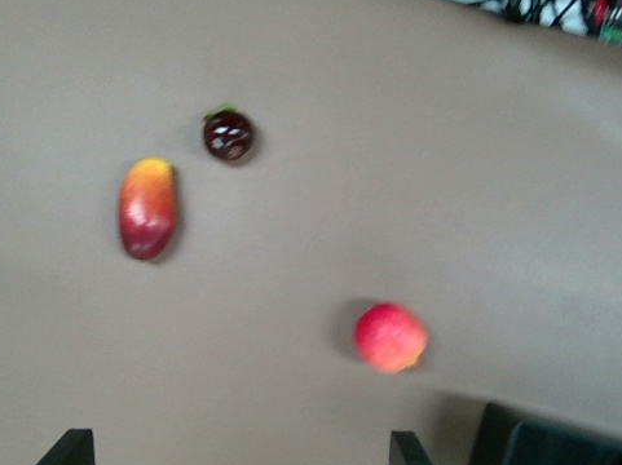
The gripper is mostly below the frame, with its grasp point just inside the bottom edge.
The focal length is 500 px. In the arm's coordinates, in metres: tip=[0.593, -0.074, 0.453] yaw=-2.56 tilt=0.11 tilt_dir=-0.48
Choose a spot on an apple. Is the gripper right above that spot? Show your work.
Apple: pixel (391, 339)
Where the gripper would land: (286, 321)
Error right in the picture ≈ 0.116 m
Error up in the picture ≈ -0.014 m
Picture right, in the arm's axes = (cos(yaw), sin(yaw)) = (cos(-2.56), sin(-2.56)) = (-0.836, -0.549)
Picture up, in the arm's axes = (-sin(yaw), cos(yaw)) = (0.549, -0.836)
Move = error right × picture right + error up × picture up = 0.116 × (-0.836, -0.549) + (-0.014) × (0.549, -0.836) = (-0.105, -0.052) m
Goal = tip + move = (0.593, -0.074) + (-0.105, -0.052) = (0.488, -0.126) m
Distance to move = √((-0.105)² + (-0.052)²) = 0.117 m
Lined up (within 0.02 m)? 0.117 ≥ 0.02, so no
